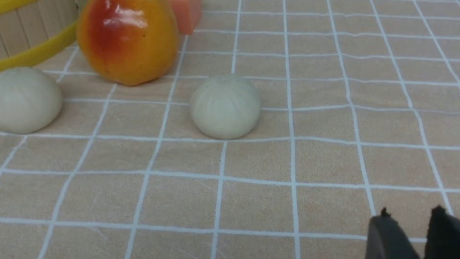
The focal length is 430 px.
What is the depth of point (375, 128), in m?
0.321
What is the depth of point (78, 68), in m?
0.376
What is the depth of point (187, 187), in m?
0.278
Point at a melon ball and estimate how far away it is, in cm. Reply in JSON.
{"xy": [24, 91], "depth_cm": 30.0}
